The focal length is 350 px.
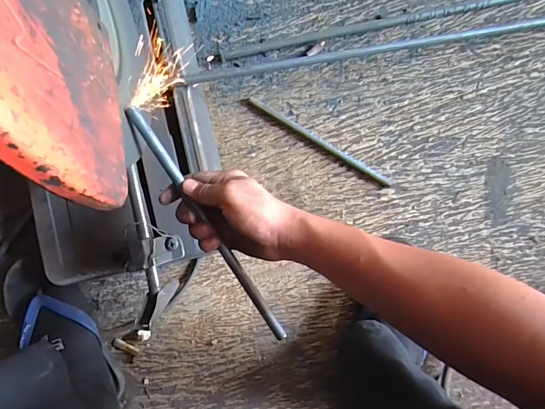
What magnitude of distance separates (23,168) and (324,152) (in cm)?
42.1

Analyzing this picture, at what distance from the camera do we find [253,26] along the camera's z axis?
55.3 centimetres

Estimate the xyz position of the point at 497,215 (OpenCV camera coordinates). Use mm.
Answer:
(336, 17, 529)

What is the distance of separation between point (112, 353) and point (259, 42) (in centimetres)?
53.1

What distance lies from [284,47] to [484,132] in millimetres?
330

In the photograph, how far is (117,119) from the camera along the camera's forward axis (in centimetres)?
25.5

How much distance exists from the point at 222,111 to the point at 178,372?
407mm

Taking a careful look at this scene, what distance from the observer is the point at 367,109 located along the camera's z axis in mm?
543

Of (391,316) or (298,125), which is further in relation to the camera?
(298,125)

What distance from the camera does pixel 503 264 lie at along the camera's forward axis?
0.526 m

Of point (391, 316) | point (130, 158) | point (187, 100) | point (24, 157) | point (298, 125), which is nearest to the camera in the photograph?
point (24, 157)

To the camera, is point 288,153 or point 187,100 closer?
point 187,100

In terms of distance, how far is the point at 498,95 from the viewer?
1.749 ft

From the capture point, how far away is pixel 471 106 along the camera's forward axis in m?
0.534

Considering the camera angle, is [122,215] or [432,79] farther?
[432,79]

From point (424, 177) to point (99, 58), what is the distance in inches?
18.11

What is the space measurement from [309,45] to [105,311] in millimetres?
518

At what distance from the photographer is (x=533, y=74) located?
0.532 m

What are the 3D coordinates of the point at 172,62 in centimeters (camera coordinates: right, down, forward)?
(-13.6, -19.3, 48.1)

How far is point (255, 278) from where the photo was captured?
1.778ft

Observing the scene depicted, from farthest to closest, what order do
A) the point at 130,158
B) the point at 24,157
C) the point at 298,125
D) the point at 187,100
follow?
the point at 298,125, the point at 187,100, the point at 130,158, the point at 24,157

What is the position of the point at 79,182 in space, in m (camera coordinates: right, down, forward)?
(-0.114, -0.013, 0.208)

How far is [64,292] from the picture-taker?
52.0cm
